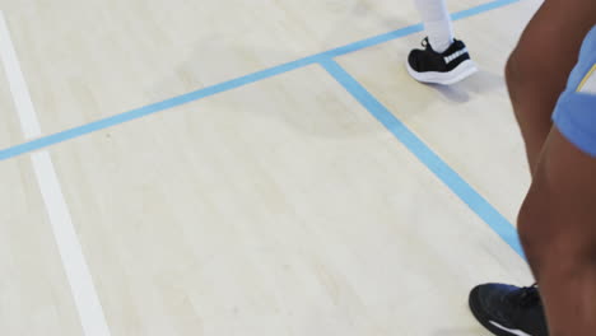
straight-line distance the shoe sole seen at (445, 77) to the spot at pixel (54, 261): 1.5 m.
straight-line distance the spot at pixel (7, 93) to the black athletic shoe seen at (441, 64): 1.7 m.
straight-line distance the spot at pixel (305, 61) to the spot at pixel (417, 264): 1.1 m.
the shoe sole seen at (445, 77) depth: 3.0 m.
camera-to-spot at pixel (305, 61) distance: 3.2 m.
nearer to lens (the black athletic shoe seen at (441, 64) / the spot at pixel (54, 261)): The spot at pixel (54, 261).
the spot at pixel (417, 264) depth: 2.4 m.
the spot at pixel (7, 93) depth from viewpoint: 3.2 m.
